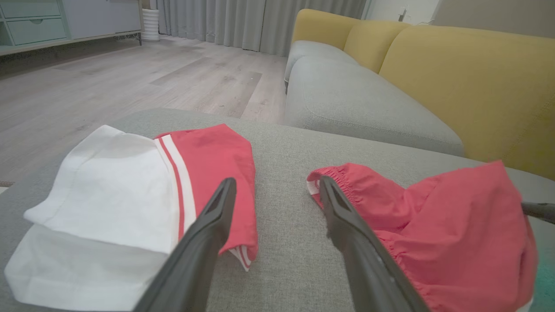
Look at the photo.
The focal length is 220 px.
The garment at (457, 226) or the spot at pixel (104, 112): which one is nearer the camera?
=> garment at (457, 226)
So how far is the garment at (457, 226) from the spot at pixel (310, 89)? [inches]
=> 28
What's the camera's distance to the spot at pixel (131, 149)? [inches]
=> 8
